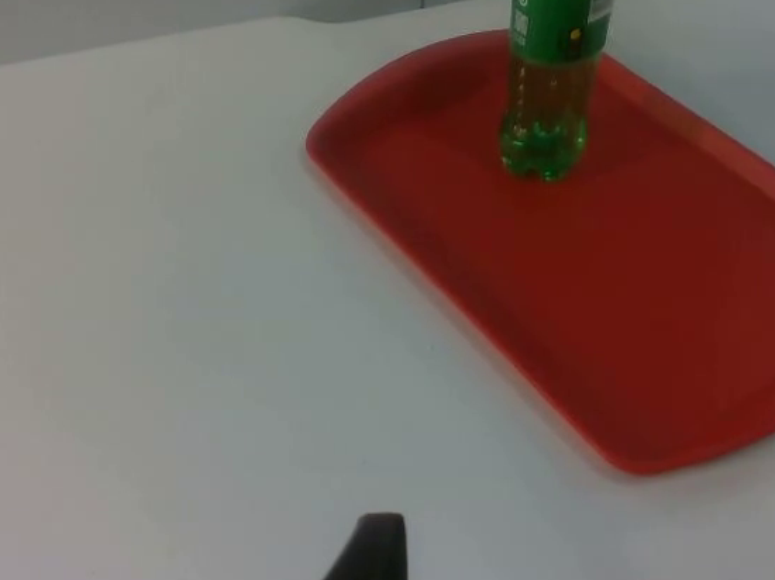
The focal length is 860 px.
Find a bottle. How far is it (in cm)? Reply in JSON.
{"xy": [560, 17], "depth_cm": 50.6}
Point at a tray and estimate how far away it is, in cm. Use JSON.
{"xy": [675, 292], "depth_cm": 53.9}
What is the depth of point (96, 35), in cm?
69.8
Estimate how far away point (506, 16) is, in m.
0.753
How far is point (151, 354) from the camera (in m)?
0.498
